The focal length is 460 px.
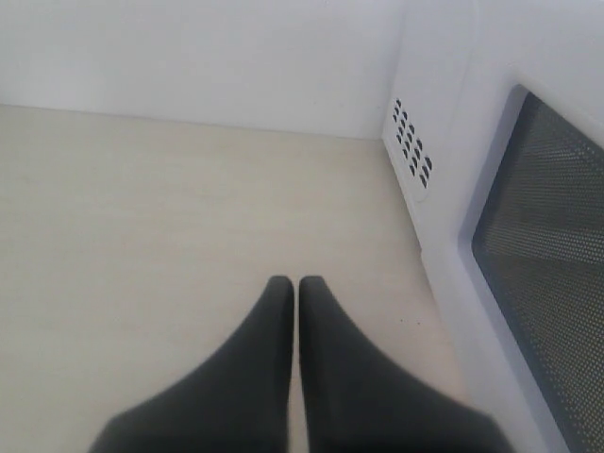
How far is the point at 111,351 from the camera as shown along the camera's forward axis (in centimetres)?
32.7

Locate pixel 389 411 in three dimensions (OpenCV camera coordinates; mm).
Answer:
(11, 25, 56)

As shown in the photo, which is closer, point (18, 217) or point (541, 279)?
point (541, 279)

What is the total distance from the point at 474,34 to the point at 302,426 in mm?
352

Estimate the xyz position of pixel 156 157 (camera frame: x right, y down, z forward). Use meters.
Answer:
(-0.178, -0.060, 0.575)

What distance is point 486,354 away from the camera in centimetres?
31.0

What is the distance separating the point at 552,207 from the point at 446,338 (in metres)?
0.15

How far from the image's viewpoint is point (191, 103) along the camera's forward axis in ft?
2.10

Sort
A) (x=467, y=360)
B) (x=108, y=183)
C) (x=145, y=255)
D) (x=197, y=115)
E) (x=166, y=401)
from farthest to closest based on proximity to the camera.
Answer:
(x=197, y=115), (x=108, y=183), (x=145, y=255), (x=467, y=360), (x=166, y=401)

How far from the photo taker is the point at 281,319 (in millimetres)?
90

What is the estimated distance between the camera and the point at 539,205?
0.903 ft

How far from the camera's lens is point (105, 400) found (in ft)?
0.97

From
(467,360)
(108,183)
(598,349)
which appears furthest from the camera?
(108,183)

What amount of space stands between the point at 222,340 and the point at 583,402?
228 mm

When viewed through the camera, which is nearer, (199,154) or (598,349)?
(598,349)

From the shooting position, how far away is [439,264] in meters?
0.41

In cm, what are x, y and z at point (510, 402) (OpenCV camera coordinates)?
(12.4, 11.6, 27.6)

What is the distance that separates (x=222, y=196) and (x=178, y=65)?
0.691 feet

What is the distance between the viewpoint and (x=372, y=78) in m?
0.62

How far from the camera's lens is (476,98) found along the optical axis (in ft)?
1.16

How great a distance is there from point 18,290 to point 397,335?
0.30 m

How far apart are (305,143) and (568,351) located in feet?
1.50

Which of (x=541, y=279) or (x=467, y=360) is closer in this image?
(x=541, y=279)
